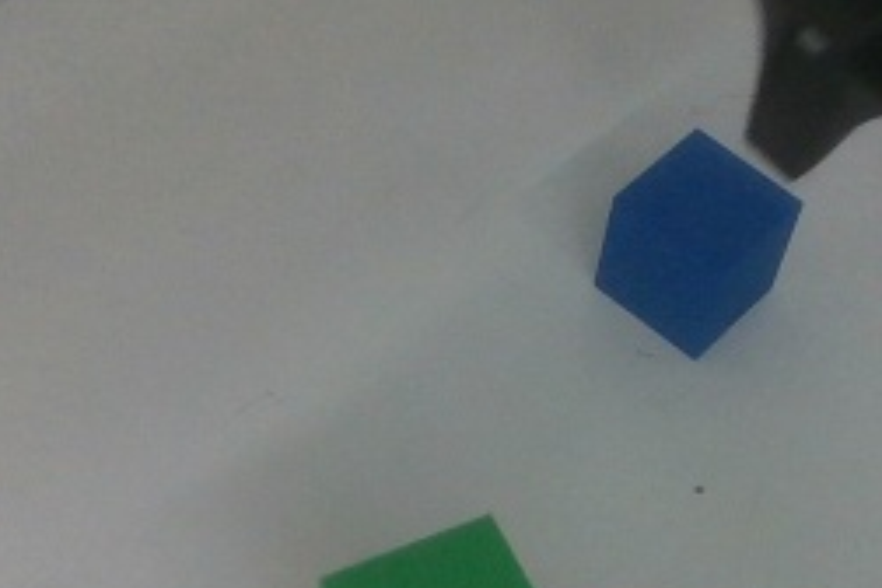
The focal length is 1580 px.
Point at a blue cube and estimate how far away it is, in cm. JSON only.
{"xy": [701, 222], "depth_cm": 58.4}
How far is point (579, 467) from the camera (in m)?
0.582
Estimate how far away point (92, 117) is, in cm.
65.0
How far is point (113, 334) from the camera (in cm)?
59.3
